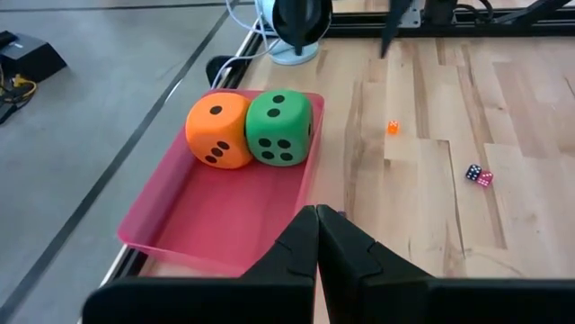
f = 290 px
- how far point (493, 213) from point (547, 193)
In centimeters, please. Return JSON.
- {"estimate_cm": 7.2}
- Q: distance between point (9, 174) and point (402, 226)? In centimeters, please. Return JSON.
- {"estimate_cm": 236.1}
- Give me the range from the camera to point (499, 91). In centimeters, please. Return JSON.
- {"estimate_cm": 45.2}
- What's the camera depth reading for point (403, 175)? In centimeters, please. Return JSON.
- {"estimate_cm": 38.0}
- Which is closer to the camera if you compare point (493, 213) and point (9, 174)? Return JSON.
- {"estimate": "point (493, 213)"}
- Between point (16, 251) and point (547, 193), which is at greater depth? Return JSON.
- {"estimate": "point (16, 251)"}
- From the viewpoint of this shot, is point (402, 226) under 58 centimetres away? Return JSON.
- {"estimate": true}
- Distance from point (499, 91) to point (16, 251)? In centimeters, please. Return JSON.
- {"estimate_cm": 200.5}
